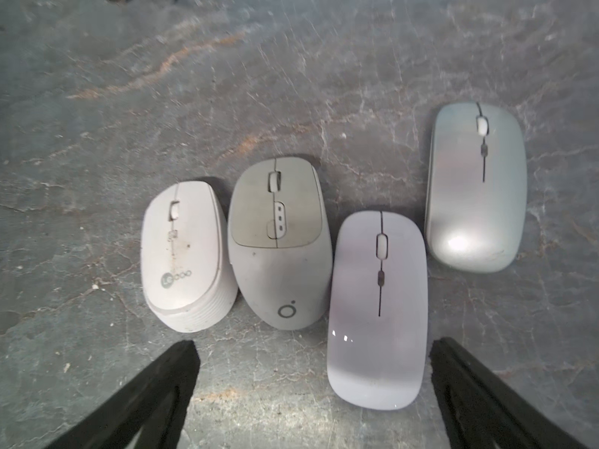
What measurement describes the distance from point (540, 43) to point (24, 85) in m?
0.469

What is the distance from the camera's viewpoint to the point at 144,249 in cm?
17.8

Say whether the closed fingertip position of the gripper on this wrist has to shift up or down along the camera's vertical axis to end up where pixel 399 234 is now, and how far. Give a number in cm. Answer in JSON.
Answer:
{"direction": "up", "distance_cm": 4.2}

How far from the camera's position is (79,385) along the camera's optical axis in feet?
0.639

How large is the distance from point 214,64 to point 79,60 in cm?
14.5

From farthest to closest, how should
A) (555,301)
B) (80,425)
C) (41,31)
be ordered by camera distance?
(41,31)
(555,301)
(80,425)

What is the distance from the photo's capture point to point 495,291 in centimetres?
16.0

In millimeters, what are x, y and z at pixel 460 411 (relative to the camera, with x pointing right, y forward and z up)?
(49, 75, -53)

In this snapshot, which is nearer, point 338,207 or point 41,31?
point 338,207

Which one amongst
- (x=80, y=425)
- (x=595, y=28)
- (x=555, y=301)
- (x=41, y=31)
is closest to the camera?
(x=80, y=425)

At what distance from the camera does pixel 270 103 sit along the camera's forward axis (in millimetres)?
212

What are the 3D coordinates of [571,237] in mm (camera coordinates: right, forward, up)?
(182, 157, -8)

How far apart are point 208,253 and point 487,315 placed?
0.186 m

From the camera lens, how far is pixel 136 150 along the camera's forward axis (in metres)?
0.225

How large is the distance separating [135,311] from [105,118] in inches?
6.53

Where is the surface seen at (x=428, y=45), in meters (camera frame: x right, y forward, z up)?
(0.107, 0.198, 0.139)

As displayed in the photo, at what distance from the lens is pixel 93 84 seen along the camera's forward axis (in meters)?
0.248

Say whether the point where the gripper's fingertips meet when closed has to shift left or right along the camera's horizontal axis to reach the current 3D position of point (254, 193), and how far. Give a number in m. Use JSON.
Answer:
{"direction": "left", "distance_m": 0.035}

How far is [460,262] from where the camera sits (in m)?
0.153

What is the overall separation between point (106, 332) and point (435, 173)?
260mm

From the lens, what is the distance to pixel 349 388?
149 millimetres

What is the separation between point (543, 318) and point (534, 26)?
20.9 centimetres

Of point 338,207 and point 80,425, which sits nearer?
point 80,425

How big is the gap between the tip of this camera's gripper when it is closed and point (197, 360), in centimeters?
4.9

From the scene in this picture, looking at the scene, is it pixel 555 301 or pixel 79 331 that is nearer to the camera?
pixel 555 301

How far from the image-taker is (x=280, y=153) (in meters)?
0.202

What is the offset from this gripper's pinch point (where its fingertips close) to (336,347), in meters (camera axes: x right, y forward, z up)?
(0.017, 0.058, -0.022)
